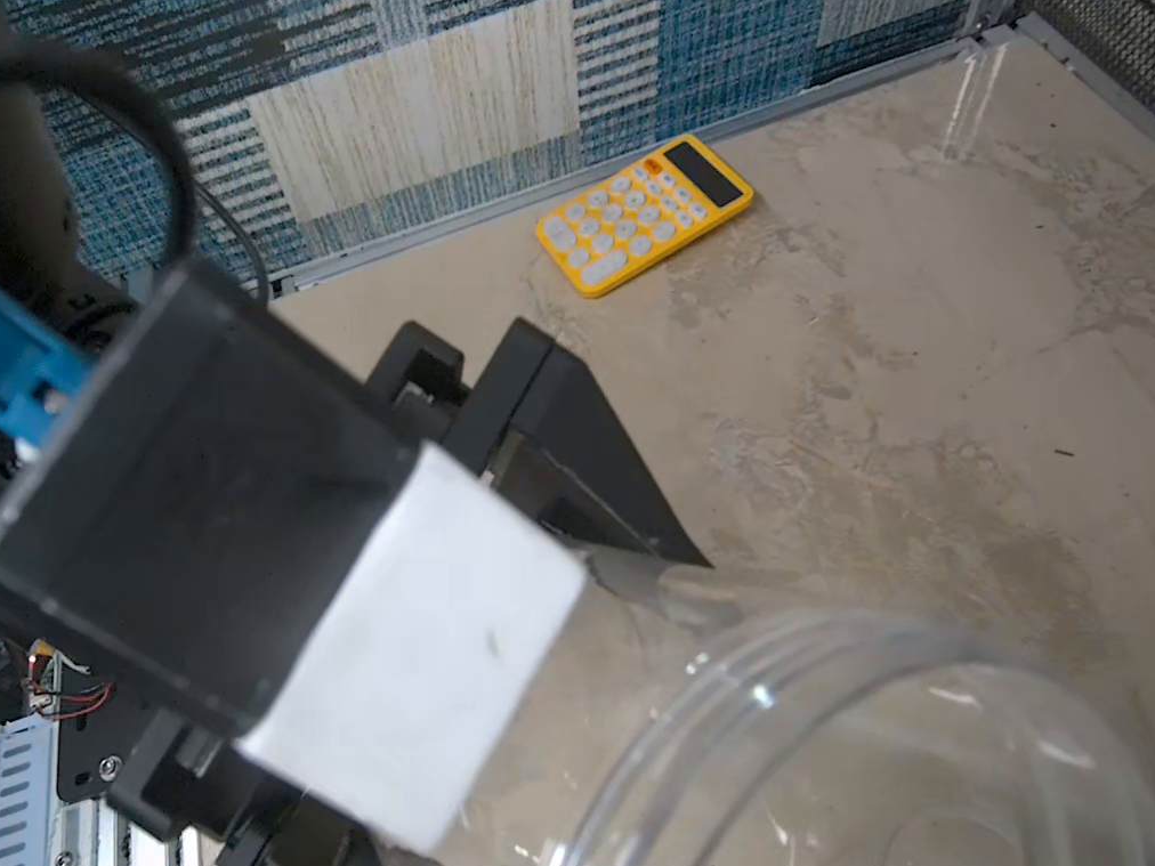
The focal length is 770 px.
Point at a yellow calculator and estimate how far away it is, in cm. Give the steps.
Location: (661, 201)
Endpoints: (560, 264), (725, 163)
Apparent span = √((725 − 560)² + (264 − 163)²) = 193 px
True span ≈ 14.0 cm
Distance from the camera = focal length × true span ÷ apparent span = 770 × 14.0 ÷ 193 = 55.9 cm
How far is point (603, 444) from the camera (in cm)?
15.9
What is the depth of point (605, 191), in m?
0.58
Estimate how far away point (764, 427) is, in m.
0.48
